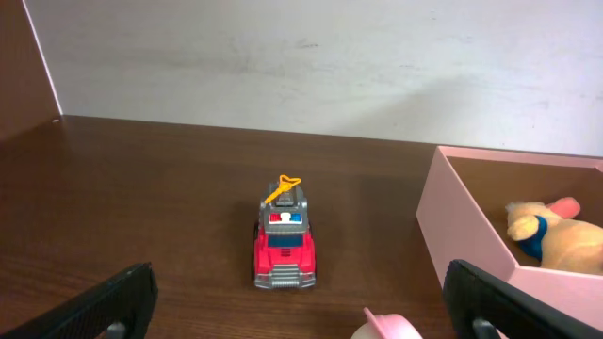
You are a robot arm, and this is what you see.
Input: After a vertical flip (top swapped with bottom), which half of the image would the yellow duck plush be in, left or right?
Output: right
Input: To set a cup at the far left of the pair in the image, next to which object should it go, the yellow duck plush or the toy truck?
Output: the toy truck
